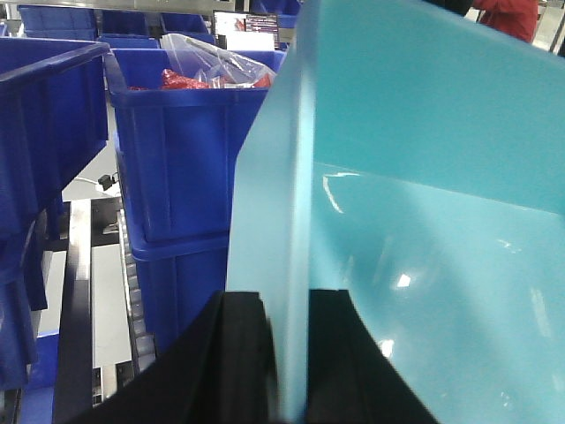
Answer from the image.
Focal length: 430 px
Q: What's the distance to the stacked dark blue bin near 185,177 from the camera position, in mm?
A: I'd say 501 millimetres.
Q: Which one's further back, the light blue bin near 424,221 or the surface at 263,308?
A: I think the light blue bin near 424,221.
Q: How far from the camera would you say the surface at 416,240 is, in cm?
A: Close to 24.3 centimetres.
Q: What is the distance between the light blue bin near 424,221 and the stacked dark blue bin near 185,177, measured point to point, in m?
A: Straight line: 0.315 metres.
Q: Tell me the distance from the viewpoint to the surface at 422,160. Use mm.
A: That's 251 millimetres.
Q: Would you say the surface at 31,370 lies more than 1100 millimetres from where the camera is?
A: nope
